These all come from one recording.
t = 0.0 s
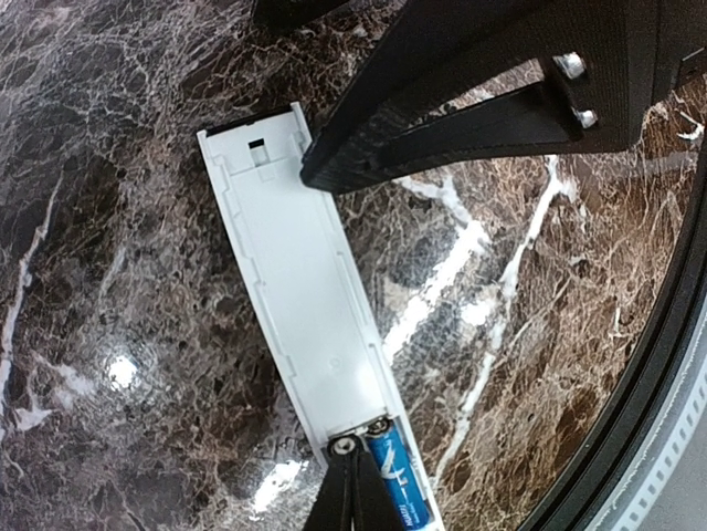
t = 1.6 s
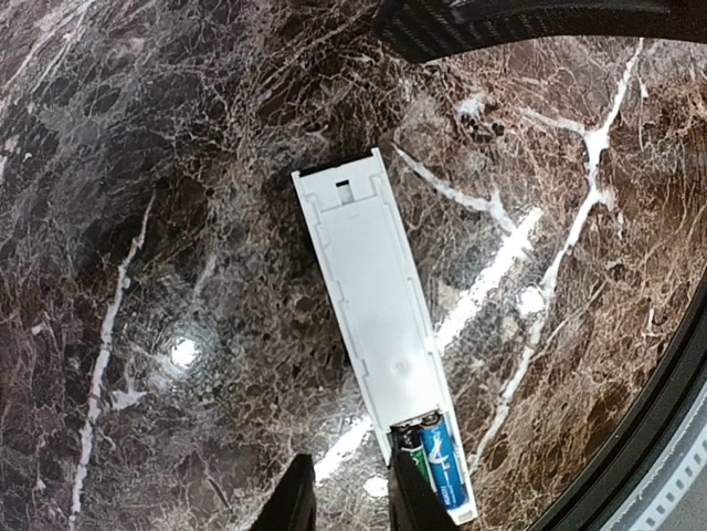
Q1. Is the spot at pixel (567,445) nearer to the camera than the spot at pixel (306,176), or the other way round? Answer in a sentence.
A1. Checking the spot at pixel (306,176) against the spot at pixel (567,445), the one with less depth is the spot at pixel (306,176).

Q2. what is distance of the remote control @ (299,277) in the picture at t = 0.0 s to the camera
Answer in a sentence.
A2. The remote control @ (299,277) in the picture at t = 0.0 s appears at a camera distance of 9.7 cm.

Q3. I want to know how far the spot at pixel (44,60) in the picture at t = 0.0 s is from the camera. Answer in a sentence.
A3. The depth at the spot at pixel (44,60) in the picture at t = 0.0 s is 9.8 cm.

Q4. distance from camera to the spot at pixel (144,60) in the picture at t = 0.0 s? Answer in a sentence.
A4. From where the picture was taken, the spot at pixel (144,60) in the picture at t = 0.0 s is about 10.7 cm away.

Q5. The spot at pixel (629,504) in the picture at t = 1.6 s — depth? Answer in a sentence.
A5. The estimated depth of the spot at pixel (629,504) in the picture at t = 1.6 s from the camera is 15.3 cm.

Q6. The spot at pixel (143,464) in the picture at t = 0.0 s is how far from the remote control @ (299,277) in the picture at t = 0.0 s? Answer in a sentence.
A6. As the crow flies, the remote control @ (299,277) in the picture at t = 0.0 s to the spot at pixel (143,464) in the picture at t = 0.0 s is 8.9 cm.

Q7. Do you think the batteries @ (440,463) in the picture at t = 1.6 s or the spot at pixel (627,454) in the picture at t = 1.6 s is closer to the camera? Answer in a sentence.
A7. In the depth comparison of the batteries @ (440,463) in the picture at t = 1.6 s and the spot at pixel (627,454) in the picture at t = 1.6 s, the closer one is the batteries @ (440,463) in the picture at t = 1.6 s.

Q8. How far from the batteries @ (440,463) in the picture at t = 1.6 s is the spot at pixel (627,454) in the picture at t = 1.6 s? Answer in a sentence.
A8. The direct distance between the spot at pixel (627,454) in the picture at t = 1.6 s and the batteries @ (440,463) in the picture at t = 1.6 s works out to 13.3 cm.

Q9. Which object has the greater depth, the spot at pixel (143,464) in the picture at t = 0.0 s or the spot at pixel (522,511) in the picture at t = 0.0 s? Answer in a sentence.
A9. Of the spot at pixel (143,464) in the picture at t = 0.0 s and the spot at pixel (522,511) in the picture at t = 0.0 s, the one with the larger depth is the spot at pixel (522,511) in the picture at t = 0.0 s.

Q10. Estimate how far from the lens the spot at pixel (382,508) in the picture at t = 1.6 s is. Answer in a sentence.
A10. In camera coordinates, the spot at pixel (382,508) in the picture at t = 1.6 s has a depth of 14.8 cm.

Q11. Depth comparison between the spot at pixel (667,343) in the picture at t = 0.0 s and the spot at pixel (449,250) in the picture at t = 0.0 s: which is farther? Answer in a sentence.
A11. Seen from the camera, of the spot at pixel (667,343) in the picture at t = 0.0 s and the spot at pixel (449,250) in the picture at t = 0.0 s the further one is the spot at pixel (667,343) in the picture at t = 0.0 s.

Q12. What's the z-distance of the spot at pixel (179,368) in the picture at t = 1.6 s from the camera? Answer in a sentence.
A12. The distance between the lens and the spot at pixel (179,368) in the picture at t = 1.6 s is 14.0 cm.

